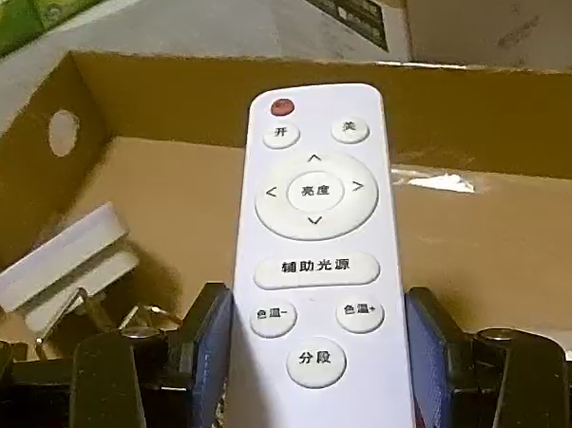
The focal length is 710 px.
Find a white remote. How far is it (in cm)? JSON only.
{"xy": [316, 399], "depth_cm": 12.1}
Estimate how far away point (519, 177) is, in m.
0.329
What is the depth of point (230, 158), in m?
0.376
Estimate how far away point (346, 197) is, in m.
0.157
